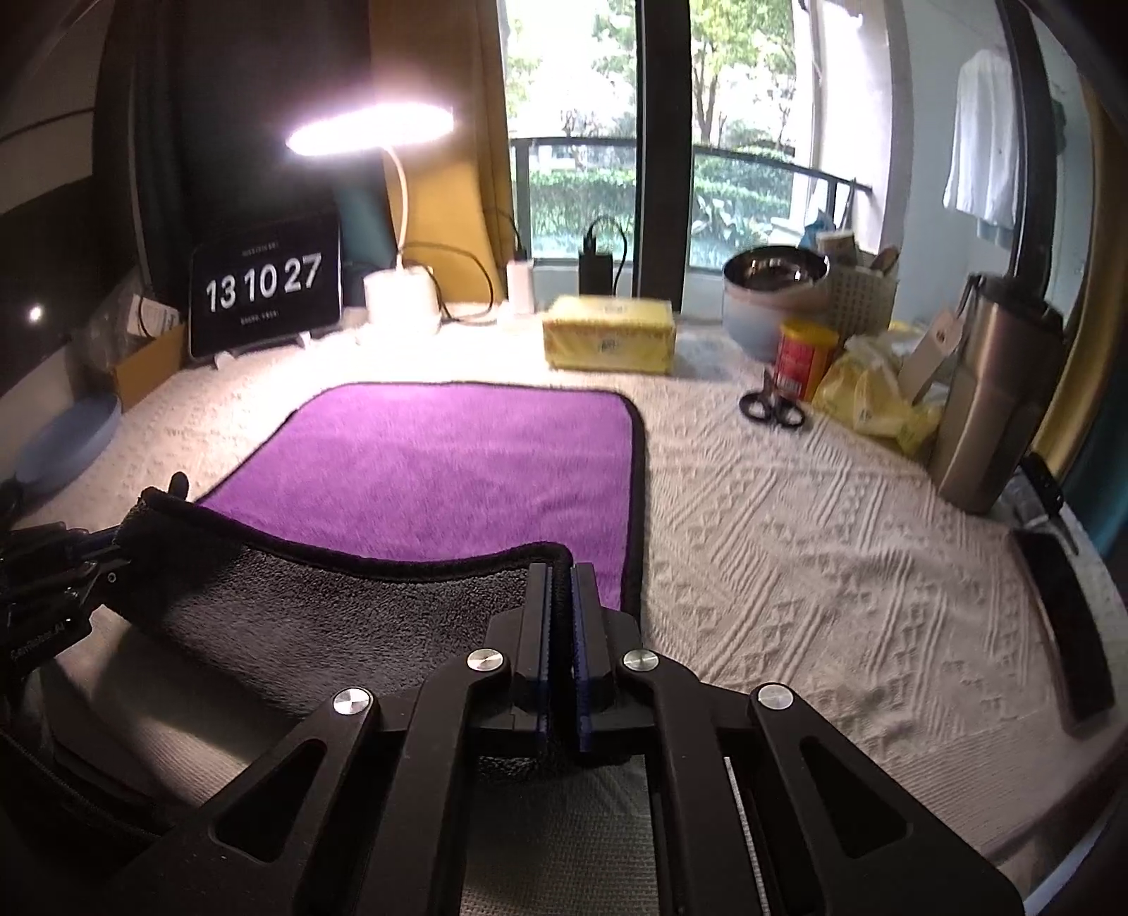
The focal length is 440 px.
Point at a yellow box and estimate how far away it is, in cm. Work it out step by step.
Pixel: (610, 344)
Endpoints: (542, 330), (675, 338)
Size in the image = √((675 - 542)² + (338 - 330)²) = 133 px
Real size ≈ 11.8 cm
Distance from the camera = focal length × real size / size in the image = 440 × 11.8 / 133 = 39.0 cm
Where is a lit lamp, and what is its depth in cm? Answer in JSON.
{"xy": [371, 127], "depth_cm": 27.3}
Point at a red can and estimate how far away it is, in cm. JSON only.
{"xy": [801, 358], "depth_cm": 32.7}
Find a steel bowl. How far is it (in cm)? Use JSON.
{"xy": [776, 272], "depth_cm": 39.2}
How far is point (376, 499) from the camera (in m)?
0.247
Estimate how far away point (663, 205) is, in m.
0.543
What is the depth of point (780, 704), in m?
0.061
